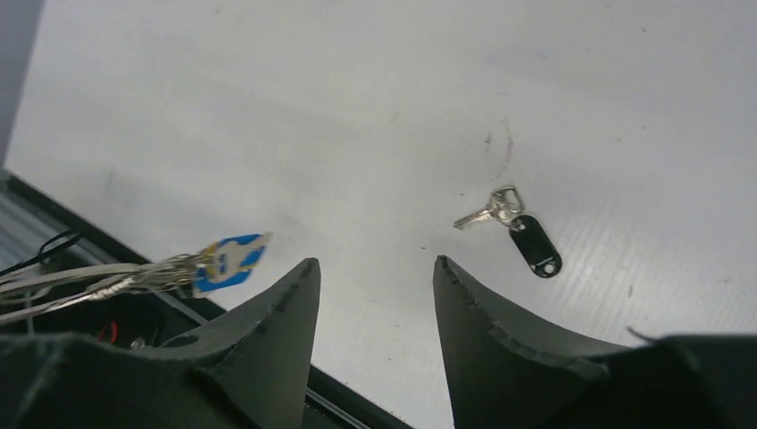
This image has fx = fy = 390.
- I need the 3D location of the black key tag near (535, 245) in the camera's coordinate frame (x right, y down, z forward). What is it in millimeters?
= (112, 20, 276)
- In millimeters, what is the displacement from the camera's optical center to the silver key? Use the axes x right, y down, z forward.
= (92, -6, 286)
